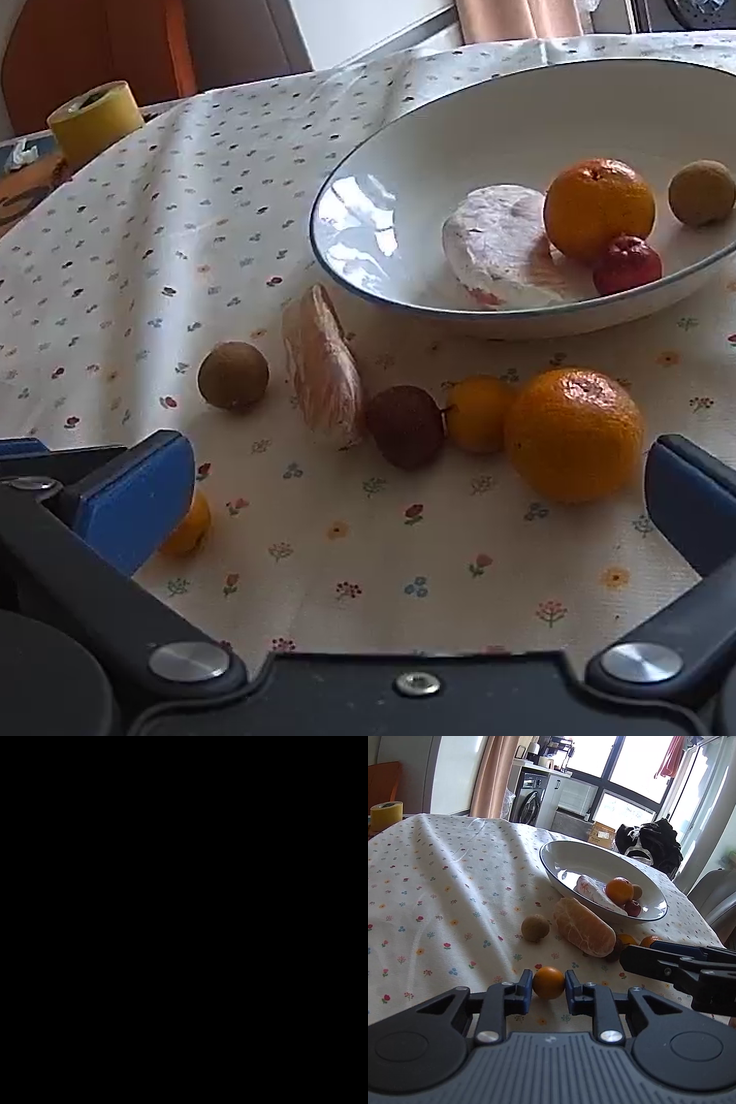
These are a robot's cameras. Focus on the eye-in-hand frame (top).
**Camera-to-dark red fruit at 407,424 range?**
0.235 meters or so.

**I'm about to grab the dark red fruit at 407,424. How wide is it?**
My estimate is 0.023 meters.

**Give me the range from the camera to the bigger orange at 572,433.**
I'd say 0.199 meters.

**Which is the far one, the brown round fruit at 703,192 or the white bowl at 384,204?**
The white bowl, I'd say.

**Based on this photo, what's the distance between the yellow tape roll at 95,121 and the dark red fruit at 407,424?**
Somewhere around 0.484 meters.

